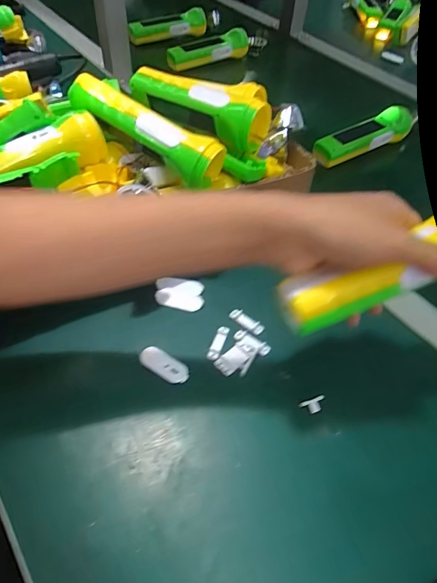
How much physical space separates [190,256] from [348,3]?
123.9 cm

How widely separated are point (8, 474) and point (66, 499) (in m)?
0.051

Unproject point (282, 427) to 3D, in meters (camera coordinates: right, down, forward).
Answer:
(0.056, 0.119, 0.358)

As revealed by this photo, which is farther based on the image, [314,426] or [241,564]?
[314,426]

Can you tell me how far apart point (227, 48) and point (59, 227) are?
0.741 metres

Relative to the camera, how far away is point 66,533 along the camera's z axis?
0.985ft

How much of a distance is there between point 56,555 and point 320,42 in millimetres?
1088

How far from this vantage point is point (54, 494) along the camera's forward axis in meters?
0.314

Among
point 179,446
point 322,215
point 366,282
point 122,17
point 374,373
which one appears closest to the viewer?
point 322,215

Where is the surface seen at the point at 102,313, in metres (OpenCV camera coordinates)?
(-0.120, 0.023, 0.424)

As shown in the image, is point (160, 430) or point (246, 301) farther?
point (246, 301)

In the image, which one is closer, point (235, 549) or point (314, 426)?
point (235, 549)

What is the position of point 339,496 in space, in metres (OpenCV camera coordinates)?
(0.095, 0.161, 0.321)

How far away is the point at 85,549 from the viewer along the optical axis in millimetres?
296

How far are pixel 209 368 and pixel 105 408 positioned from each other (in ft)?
0.331

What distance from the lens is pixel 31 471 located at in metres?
0.322

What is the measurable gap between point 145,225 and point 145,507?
214mm

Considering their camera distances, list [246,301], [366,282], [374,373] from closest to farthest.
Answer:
[366,282], [374,373], [246,301]

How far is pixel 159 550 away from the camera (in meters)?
0.298

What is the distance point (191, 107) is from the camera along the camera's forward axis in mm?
453

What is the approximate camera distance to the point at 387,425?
0.357 meters

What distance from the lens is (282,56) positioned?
3.297 feet

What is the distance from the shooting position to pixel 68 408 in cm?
36.1
